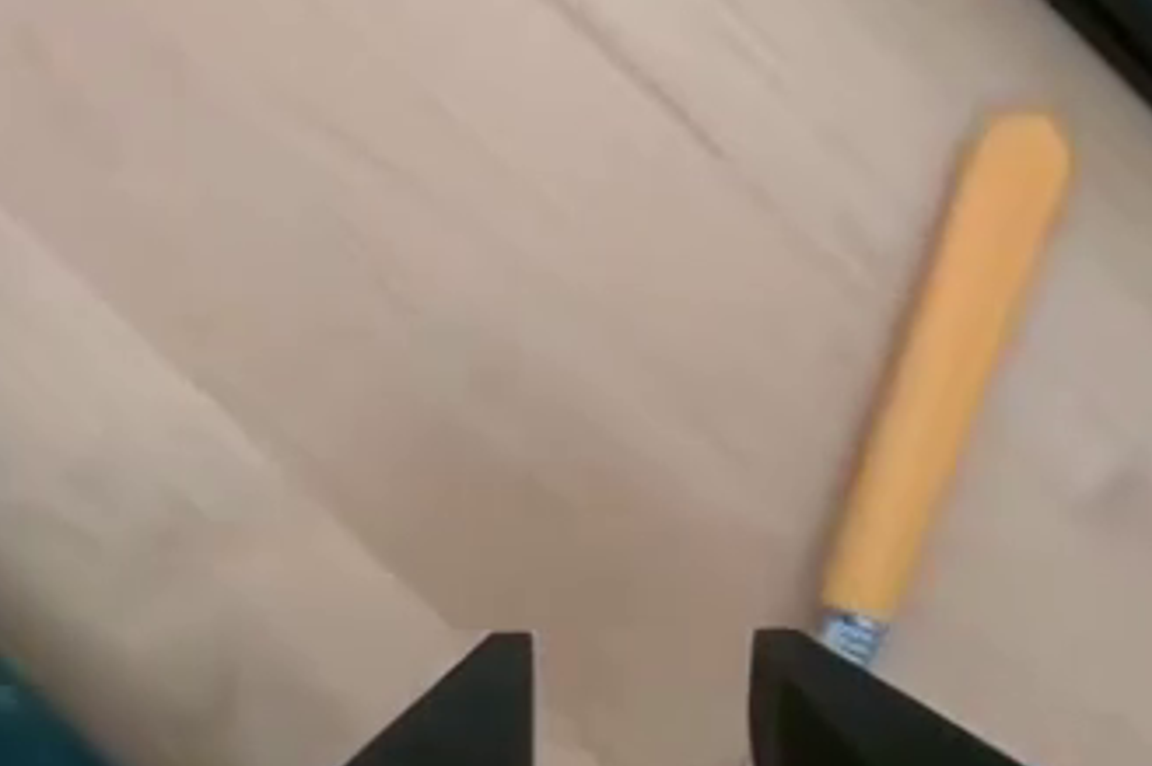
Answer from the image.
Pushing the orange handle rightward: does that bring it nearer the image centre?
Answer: no
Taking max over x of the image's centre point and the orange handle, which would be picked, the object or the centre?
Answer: the object
